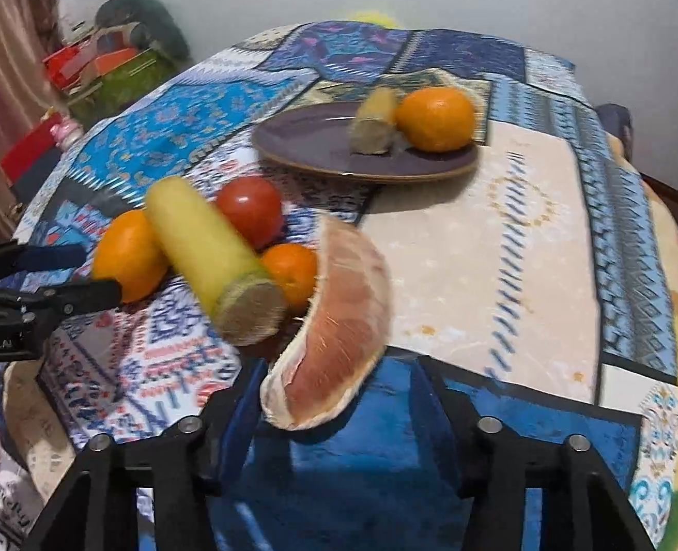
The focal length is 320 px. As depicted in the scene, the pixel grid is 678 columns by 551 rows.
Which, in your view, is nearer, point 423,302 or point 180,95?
point 423,302

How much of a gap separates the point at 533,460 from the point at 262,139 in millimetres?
268

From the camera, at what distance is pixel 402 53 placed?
432 millimetres

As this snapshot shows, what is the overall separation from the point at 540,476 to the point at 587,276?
165mm

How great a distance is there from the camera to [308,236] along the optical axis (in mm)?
201

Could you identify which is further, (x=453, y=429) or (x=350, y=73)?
(x=350, y=73)

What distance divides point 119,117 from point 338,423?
1.513 feet

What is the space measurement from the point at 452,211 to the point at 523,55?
43.3cm

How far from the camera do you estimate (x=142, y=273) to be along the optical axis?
16.8 centimetres

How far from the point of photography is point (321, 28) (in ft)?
1.52

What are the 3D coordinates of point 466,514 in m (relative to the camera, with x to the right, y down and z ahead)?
(0.056, 0.104, 0.103)

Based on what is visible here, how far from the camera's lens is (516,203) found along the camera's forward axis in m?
0.21

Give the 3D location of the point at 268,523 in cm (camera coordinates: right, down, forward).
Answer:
(-3.0, 10.5, 10.4)

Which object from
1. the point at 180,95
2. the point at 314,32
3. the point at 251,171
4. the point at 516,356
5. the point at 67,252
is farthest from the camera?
the point at 314,32

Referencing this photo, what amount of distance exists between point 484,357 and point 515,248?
0.08m

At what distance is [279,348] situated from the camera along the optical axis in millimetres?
154

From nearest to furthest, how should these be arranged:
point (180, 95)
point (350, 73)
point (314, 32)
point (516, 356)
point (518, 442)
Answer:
point (518, 442) < point (516, 356) < point (180, 95) < point (350, 73) < point (314, 32)

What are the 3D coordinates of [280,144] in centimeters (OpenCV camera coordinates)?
(-4.9, -11.0, 24.9)

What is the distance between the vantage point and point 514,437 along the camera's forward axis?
6.6cm

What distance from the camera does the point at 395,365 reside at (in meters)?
0.15

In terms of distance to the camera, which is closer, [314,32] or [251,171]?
[251,171]

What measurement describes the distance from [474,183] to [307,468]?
0.714 feet

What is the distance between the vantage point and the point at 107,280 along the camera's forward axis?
143mm
